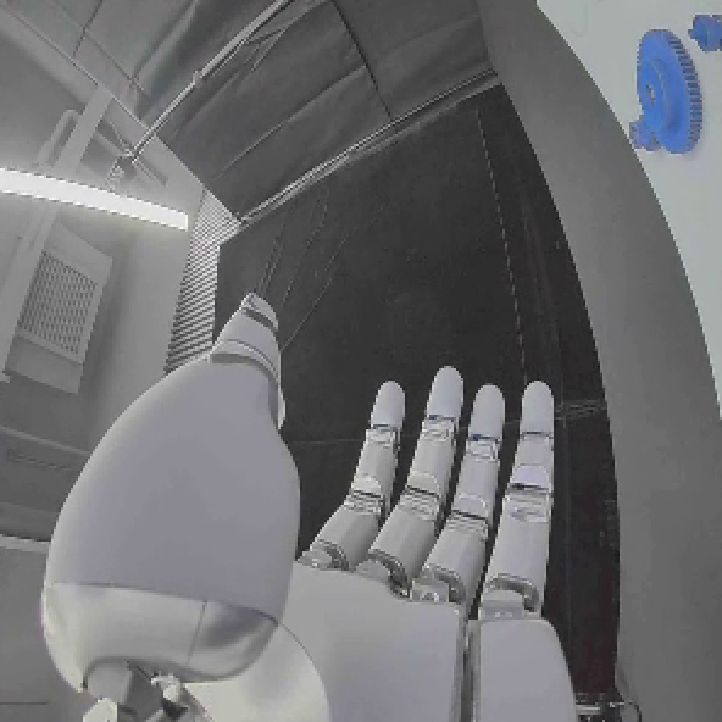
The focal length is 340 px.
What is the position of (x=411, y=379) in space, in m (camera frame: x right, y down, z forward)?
(0.133, 0.038, 0.887)

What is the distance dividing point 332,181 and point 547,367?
0.910 m

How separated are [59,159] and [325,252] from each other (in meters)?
2.227

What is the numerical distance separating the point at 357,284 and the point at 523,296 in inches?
19.41

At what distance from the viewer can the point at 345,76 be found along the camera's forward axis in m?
1.001

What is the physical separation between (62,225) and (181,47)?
169.4 cm

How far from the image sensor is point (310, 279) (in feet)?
3.818

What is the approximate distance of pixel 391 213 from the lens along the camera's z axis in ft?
3.407

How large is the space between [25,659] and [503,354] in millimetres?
2922

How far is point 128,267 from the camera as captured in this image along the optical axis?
196.9 cm

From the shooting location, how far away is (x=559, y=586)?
2.044 feet

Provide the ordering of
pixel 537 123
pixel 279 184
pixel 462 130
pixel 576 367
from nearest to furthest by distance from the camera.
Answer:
pixel 537 123, pixel 576 367, pixel 462 130, pixel 279 184

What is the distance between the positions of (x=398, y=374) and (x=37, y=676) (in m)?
2.725

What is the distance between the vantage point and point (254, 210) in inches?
59.36

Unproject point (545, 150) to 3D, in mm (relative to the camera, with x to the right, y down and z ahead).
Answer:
(317, -274, 484)

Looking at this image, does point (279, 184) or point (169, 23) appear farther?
point (279, 184)

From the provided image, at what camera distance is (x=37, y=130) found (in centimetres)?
149.4

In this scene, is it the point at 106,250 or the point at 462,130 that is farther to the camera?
the point at 106,250

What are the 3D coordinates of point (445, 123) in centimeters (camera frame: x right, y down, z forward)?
(29.8, -61.4, 99.3)

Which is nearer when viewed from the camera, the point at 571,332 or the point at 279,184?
the point at 571,332

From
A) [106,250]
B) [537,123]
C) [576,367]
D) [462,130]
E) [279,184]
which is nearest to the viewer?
[537,123]

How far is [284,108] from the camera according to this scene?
42.82 inches

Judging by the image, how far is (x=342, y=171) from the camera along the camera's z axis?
1.203m
